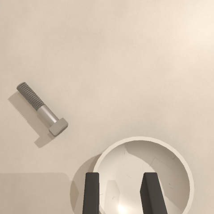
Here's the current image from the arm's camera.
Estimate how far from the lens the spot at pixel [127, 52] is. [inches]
6.4 inches
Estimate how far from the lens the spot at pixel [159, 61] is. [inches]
6.3 inches
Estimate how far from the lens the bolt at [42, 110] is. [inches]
6.3 inches
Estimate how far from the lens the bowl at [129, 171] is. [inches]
6.4 inches
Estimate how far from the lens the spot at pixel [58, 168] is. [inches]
6.8 inches
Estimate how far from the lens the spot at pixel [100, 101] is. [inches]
6.6 inches
